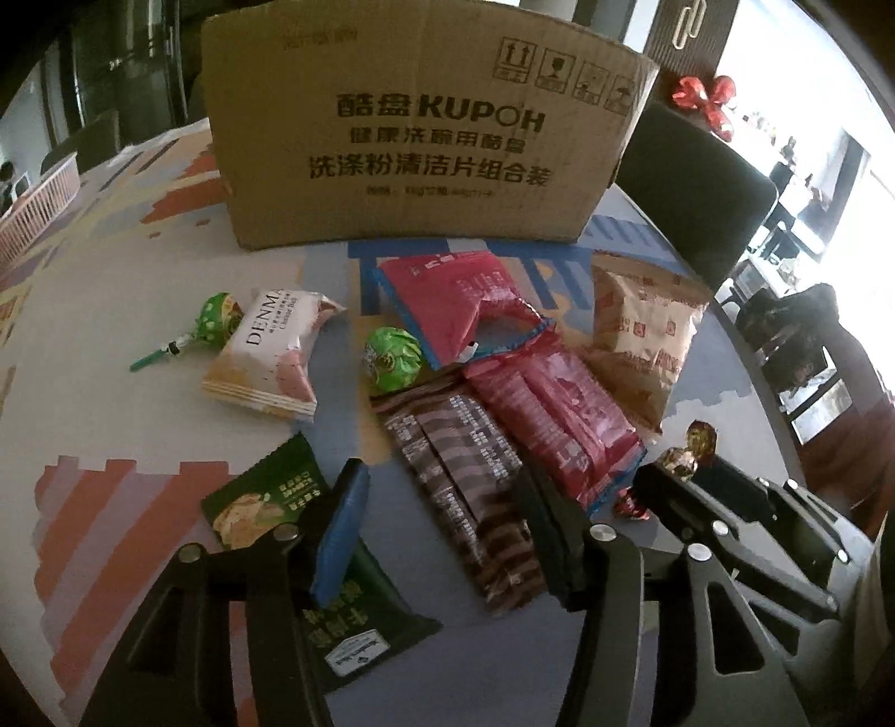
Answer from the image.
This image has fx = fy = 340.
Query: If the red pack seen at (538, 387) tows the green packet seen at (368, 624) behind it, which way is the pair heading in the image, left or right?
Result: right
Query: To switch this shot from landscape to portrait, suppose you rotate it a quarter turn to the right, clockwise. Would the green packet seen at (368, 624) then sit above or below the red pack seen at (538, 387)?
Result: above
